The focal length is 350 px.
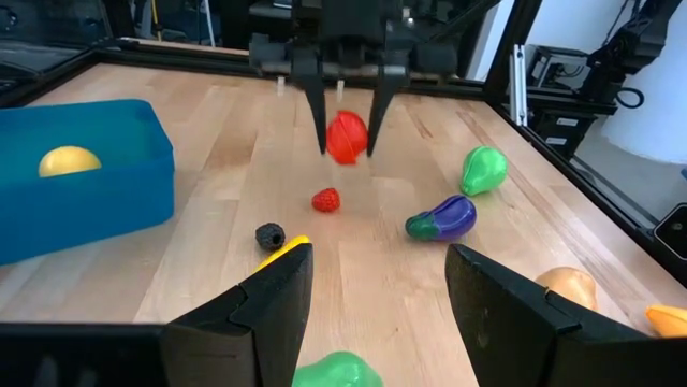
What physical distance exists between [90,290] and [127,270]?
0.081 ft

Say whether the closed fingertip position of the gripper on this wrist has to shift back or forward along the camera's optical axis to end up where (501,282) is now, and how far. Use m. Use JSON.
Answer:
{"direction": "back", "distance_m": 0.033}

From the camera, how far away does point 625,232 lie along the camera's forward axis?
15.21 inches

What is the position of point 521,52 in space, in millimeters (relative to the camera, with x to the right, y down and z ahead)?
(315, -261, 621)

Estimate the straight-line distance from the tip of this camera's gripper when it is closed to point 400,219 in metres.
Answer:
0.24

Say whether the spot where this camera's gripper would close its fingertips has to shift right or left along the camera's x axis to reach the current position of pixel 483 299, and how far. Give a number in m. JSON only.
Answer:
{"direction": "right", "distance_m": 0.021}

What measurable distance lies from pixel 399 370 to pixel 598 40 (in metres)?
3.96

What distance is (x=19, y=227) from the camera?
0.759ft

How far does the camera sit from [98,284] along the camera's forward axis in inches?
9.48

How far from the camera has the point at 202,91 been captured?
538mm

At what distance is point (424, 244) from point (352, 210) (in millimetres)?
78

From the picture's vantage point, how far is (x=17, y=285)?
0.23m

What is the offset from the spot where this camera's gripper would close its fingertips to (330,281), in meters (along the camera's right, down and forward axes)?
(-0.023, 0.046, 0.162)

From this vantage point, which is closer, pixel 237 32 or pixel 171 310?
pixel 171 310

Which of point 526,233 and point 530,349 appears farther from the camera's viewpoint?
point 526,233

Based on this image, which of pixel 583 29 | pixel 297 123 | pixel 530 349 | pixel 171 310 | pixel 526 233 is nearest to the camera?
pixel 530 349

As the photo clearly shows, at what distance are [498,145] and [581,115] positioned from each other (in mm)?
323

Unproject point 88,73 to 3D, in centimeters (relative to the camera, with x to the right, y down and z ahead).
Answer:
(-40.2, -19.2, 53.5)

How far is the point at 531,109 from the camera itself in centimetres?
70.2

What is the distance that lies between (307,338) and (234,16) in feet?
2.85

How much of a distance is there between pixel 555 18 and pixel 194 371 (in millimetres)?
3823

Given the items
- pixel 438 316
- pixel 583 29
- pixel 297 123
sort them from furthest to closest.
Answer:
pixel 583 29 → pixel 297 123 → pixel 438 316

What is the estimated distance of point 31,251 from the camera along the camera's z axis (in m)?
0.25

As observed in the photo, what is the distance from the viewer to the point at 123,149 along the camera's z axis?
346mm

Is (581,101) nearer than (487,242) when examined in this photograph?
No

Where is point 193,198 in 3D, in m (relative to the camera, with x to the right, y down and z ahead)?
(-0.145, 0.001, 0.329)

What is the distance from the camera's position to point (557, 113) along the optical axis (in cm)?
69.9
